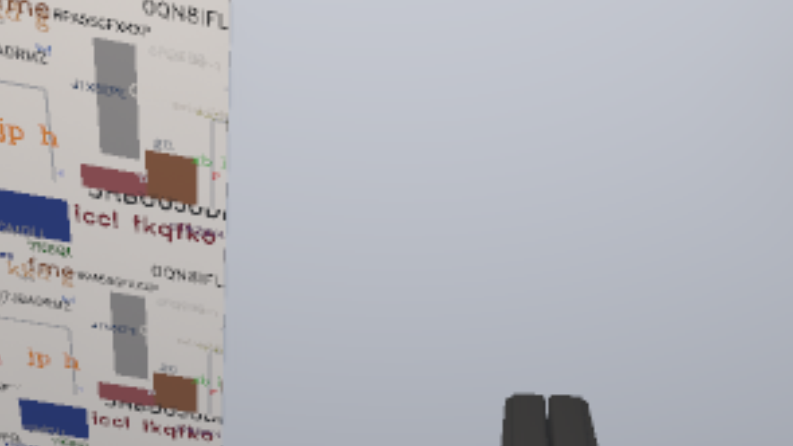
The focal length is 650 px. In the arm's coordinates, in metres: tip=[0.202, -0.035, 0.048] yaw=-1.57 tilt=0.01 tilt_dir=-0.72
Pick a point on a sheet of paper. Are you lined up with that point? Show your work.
Sheet of paper: pixel (14, 178)
Going straight down, the gripper lands at: (535, 299)
Offset right in the image ≈ -0.122 m
Offset up in the image ≈ 0.029 m
Image right, in the arm's axes = (cos(yaw), sin(yaw)) = (cos(-1.57), sin(-1.57)) = (0.001, -1.000)
Image up, in the arm's axes = (-sin(yaw), cos(yaw)) = (1.000, 0.001)
Move = offset right * image right + offset up * image up = -0.122 * (0.001, -1.000) + 0.029 * (1.000, 0.001) = (0.029, 0.122) m
Goal = tip + move = (0.202, -0.035) + (0.029, 0.122) = (0.231, 0.087) m
Length of the move = sqrt(0.029^2 + 0.122^2) = 0.125 m
Lined up (within 0.02 m)? 0.125 >= 0.02, so no
